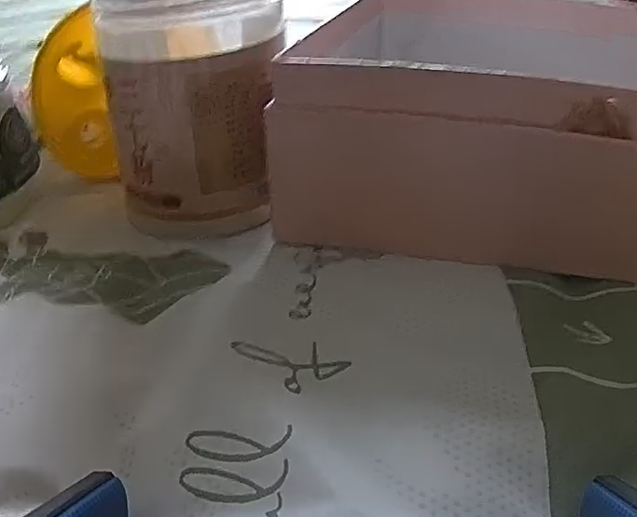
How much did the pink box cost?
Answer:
Can't tell from the photo.
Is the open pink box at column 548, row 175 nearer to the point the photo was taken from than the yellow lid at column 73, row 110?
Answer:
Yes
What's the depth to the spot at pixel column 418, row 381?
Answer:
Approx. 17.9 cm
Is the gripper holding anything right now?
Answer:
No, the gripper doesn't appear to be holding anything.
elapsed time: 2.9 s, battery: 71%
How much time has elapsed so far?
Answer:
The elapsed time is 2.9 s.
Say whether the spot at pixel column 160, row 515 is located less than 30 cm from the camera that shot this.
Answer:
Yes
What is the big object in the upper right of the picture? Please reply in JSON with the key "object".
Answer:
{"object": "open pink box"}
